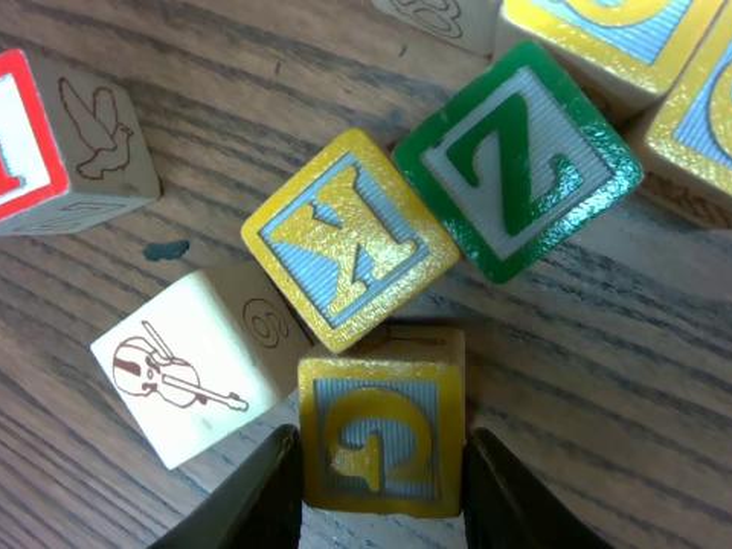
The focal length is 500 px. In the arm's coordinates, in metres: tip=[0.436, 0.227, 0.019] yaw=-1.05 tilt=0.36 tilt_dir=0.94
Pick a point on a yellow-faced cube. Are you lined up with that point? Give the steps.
Yellow-faced cube: at (383, 389)
Where the gripper would land: (380, 453)
Error right in the image ≈ 0.002 m
Error up in the image ≈ 0.015 m
Image right, in the arm's axes = (cos(yaw), sin(yaw)) = (cos(-1.05), sin(-1.05)) = (0.498, -0.867)
Image up, in the arm's axes = (-sin(yaw), cos(yaw)) = (0.867, 0.498)
Move = error right × image right + error up × image up = 0.002 × (0.498, -0.867) + 0.015 × (0.867, 0.498) = (0.014, 0.006) m
Goal = tip + move = (0.436, 0.227) + (0.014, 0.006) = (0.450, 0.233) m
Distance to move = √(0.014² + 0.006²) = 0.015 m
Lined up (within 0.02 m)? 0.015 < 0.02, so yes
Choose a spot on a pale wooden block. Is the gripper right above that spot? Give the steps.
Pale wooden block: at (197, 357)
Where the gripper would land: (380, 453)
Error right in the image ≈ -0.036 m
Error up in the image ≈ 0.018 m
Image right, in the arm's axes = (cos(yaw), sin(yaw)) = (cos(-1.05), sin(-1.05)) = (0.498, -0.867)
Image up, in the arm's axes = (-sin(yaw), cos(yaw)) = (0.867, 0.498)
Move = error right × image right + error up × image up = -0.036 × (0.498, -0.867) + 0.018 × (0.867, 0.498) = (-0.002, 0.040) m
Goal = tip + move = (0.436, 0.227) + (-0.002, 0.040) = (0.434, 0.267) m
Distance to move = √((-0.002)² + 0.040²) = 0.040 m
Lined up (within 0.02 m)? 0.040 ≥ 0.02, so no
